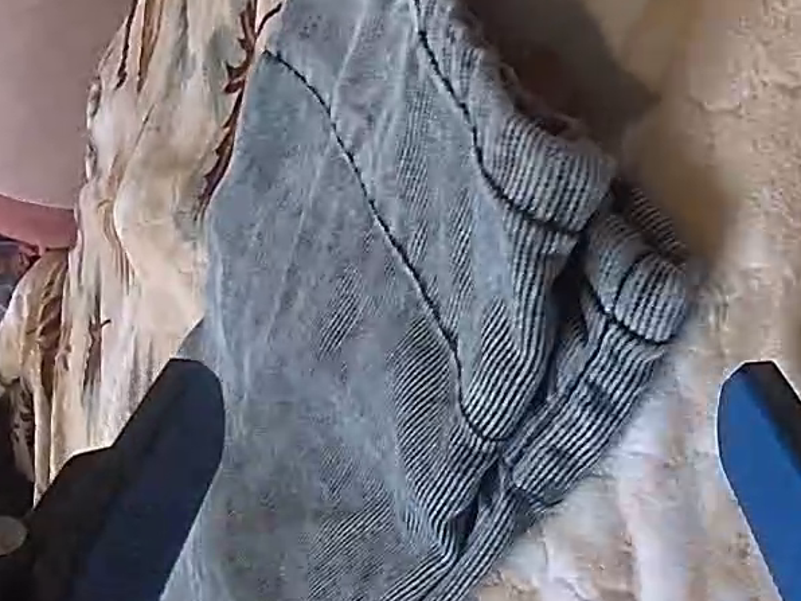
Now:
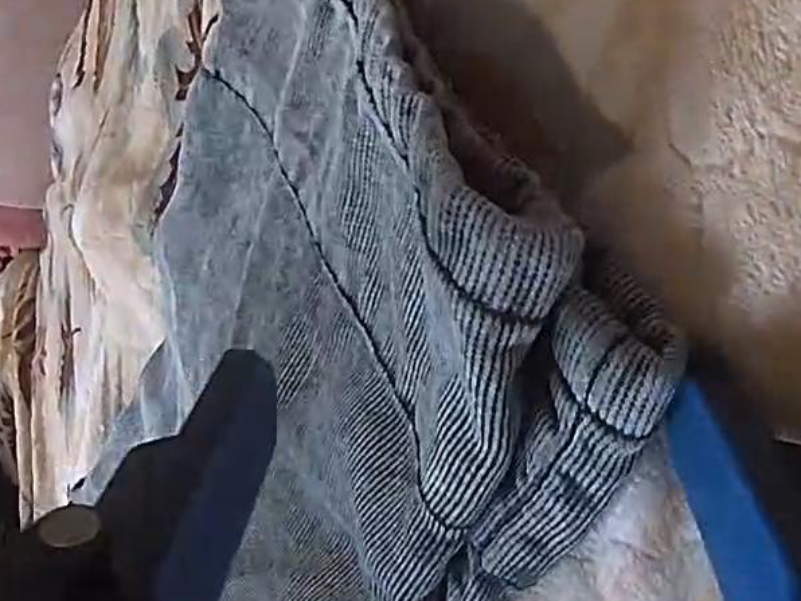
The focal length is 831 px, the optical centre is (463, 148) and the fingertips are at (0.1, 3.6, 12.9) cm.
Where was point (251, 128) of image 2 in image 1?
[308, 106]
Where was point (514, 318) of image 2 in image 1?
[555, 228]
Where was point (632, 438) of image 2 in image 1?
[653, 343]
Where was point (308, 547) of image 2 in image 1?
[342, 494]
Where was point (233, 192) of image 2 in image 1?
[286, 167]
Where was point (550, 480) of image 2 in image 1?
[578, 390]
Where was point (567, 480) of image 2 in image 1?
[594, 389]
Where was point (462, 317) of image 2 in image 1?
[511, 228]
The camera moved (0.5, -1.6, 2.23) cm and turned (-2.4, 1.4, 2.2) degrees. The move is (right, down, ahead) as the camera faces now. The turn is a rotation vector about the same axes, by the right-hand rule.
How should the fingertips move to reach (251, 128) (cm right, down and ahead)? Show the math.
Same point in image 1: (308, 106)
Lens distortion: small
With the camera's turn undone = (308, 106) rotated by (2.4, -1.4, -2.2) degrees = (284, 77)
Parallax in y = 77 − 128 = -51 px
Pixels from centre = 77 − 148 = -71 px
Depth = (focal length × move down − pixels from centre × move ahead) ÷ parallax = (831 × (-1.6) − (-71) × 2.23) ÷ (-51) = (-1329.6 − (-158.33)) ÷ (-51) = -1171.27 ÷ (-51) = 23.0 cm
Right of the camera ≈ -6.0 cm
Down from the camera ≈ -0.6 cm
Offset = (right, down, depth) − fingertips = (-6.0, -0.6, 23.0) − (0.1, 3.6, 12.9) = (-6.1, -4.2, 10.1) cm
Between the fingers? no
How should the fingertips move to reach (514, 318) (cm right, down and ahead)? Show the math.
Same point in image 1: (555, 228)
Lens distortion: small
With the camera's turn undone = (555, 228) rotated by (2.4, -1.4, -2.2) degrees = (537, 190)
Parallax in y = 190 − 318 = -128 px
Pixels from centre = 190 − 148 = 42 px
Depth = (focal length × move down − pixels from centre × move ahead) ÷ parallax = (831 × (-1.6) − 42 × 2.23) ÷ (-128) = (-1329.6 − 93.66) ÷ (-128) = -1423.26 ÷ (-128) = 11.1 cm
Right of the camera = (x − centre x) × depth ÷ focal length = (514 − 463) × 11.1 ÷ 831 = 0.7 cm
Down from the camera = (y − centre y) × depth ÷ focal length = (318 − 148) × 11.1 ÷ 831 = 2.3 cm
Offset = (right, down, depth) − fingertips = (0.7, 2.3, 11.1) − (0.1, 3.6, 12.9) = (0.6, -1.3, -1.8) cm
Between the fingers? maybe
